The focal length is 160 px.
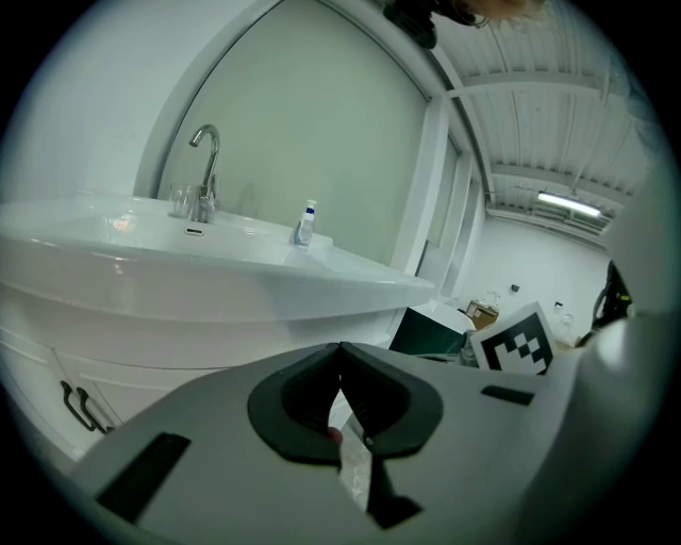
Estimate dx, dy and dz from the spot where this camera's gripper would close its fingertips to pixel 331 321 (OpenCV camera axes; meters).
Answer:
(-0.018, 0.021, 0.118)

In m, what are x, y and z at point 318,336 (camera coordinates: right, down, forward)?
(-0.028, 0.096, 0.222)

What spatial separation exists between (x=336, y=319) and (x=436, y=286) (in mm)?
2000

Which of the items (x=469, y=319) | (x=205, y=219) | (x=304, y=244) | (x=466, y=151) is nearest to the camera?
(x=205, y=219)

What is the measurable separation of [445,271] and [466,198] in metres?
0.977

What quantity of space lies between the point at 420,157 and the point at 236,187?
54.80 inches

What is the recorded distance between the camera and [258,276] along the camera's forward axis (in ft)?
0.370

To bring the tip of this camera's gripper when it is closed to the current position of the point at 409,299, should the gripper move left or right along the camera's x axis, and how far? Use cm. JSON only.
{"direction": "right", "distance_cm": 12.0}

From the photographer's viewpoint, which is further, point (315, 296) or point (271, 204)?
point (271, 204)

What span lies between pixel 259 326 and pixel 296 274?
82mm

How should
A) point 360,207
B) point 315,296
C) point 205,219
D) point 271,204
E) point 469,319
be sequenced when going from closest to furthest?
1. point 315,296
2. point 205,219
3. point 271,204
4. point 360,207
5. point 469,319

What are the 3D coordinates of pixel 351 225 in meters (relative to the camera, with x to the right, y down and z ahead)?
(0.081, -0.273, 0.935)

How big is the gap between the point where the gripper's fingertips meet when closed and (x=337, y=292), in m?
0.064

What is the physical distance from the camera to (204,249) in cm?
34.1

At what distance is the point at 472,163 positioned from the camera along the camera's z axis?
5.331 feet

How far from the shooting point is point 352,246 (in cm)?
99.1

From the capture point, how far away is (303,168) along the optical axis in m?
0.666

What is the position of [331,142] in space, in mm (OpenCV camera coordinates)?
(-33, -657, 691)

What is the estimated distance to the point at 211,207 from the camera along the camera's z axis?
34.2 centimetres

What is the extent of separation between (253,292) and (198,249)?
14.49 inches

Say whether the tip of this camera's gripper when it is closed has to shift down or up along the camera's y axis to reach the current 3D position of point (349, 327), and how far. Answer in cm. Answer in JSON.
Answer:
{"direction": "down", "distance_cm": 4.1}

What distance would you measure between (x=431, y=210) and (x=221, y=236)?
1410mm

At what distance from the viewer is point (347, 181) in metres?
0.822

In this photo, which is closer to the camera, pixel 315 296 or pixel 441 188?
pixel 315 296

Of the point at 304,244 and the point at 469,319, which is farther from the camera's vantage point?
the point at 469,319

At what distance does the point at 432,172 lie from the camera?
3.470ft

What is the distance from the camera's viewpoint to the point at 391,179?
1.011 m
